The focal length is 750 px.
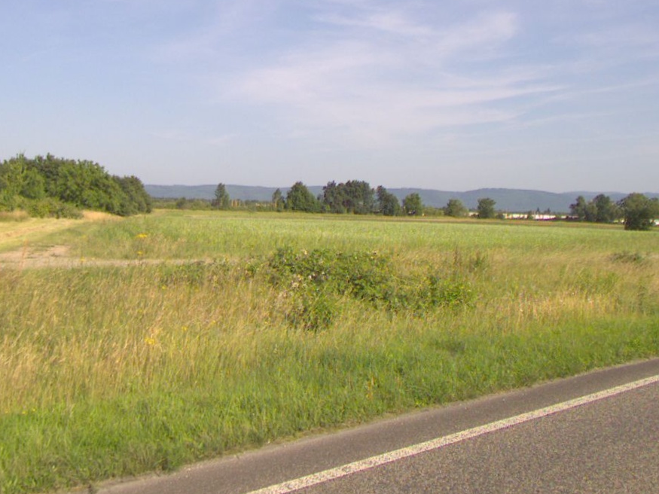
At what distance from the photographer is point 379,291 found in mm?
14832

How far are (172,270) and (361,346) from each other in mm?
4617

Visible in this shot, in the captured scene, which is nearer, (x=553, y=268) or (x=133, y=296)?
(x=133, y=296)

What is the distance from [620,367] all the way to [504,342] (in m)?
1.61

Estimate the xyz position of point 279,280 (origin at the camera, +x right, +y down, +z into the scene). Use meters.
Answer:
(-0.95, 0.60, 14.01)

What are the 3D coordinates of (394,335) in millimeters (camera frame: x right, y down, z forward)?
(810, 1122, 10270)

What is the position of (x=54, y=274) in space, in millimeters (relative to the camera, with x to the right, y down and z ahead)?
(-4421, 444, 11539)

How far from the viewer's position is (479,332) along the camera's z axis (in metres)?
10.9

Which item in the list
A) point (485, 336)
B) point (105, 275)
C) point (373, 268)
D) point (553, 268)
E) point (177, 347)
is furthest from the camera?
point (553, 268)

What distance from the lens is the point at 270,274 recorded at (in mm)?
14312

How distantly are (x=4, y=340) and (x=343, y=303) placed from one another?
5.72 metres

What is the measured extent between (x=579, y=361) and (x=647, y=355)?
1714mm

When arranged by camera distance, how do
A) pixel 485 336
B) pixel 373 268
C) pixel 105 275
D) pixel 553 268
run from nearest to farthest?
pixel 485 336 → pixel 105 275 → pixel 373 268 → pixel 553 268

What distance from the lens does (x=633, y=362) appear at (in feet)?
31.6

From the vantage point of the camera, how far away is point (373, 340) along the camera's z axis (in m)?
10.1

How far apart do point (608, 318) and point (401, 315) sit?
131 inches

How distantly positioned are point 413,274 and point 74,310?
27.4 ft

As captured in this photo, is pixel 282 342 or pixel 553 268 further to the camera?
pixel 553 268

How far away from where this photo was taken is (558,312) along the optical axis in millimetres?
14097

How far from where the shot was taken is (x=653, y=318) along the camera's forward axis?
46.1 feet

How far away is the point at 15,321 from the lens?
29.2 ft

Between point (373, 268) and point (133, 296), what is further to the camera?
point (373, 268)

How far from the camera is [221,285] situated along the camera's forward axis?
1303 centimetres
